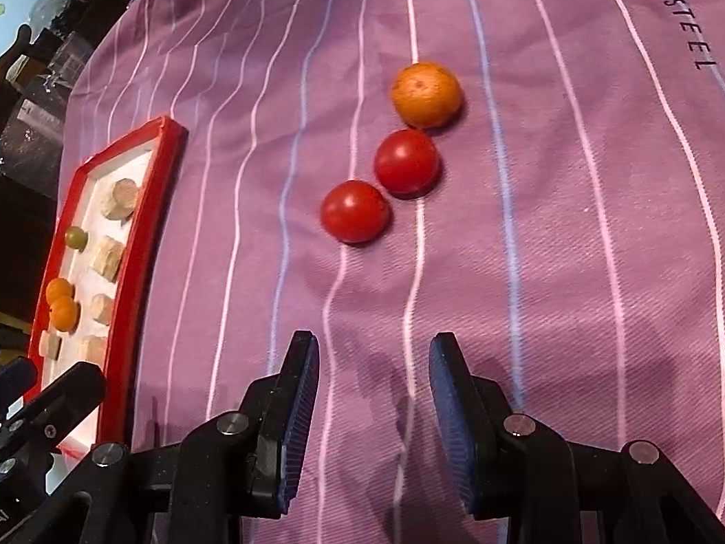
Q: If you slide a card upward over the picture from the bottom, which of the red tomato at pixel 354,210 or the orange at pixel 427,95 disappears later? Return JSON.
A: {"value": "the orange"}
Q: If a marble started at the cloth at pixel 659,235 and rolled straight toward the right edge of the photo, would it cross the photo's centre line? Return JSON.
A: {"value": "no"}
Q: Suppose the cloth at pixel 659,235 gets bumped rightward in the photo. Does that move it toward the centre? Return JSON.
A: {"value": "no"}
